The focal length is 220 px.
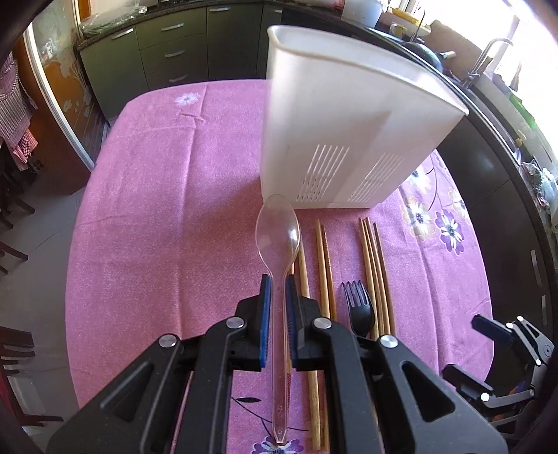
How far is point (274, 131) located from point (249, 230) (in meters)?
0.11

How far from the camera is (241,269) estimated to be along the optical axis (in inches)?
7.46

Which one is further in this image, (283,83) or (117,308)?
(117,308)

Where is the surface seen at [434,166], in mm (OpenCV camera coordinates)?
(282, -112, 297)

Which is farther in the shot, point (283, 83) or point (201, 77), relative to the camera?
point (201, 77)

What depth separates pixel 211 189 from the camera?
0.22 m

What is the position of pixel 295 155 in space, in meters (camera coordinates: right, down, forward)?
(0.013, -0.050, 0.140)

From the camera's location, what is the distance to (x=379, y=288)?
0.20 m

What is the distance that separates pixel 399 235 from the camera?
22.6 cm

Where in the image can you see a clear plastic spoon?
[279, 234]

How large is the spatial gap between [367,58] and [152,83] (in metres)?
1.68

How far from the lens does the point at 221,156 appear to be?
9.44 inches

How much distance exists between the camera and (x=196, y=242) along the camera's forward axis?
194 millimetres

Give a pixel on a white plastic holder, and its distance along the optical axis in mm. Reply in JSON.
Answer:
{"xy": [335, 140], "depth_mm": 127}

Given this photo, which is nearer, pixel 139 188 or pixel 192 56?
pixel 139 188

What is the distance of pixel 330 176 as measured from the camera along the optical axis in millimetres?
167

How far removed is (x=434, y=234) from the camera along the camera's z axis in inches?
9.26

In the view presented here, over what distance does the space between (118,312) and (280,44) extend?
0.791 feet

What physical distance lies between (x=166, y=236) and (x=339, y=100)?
187 mm
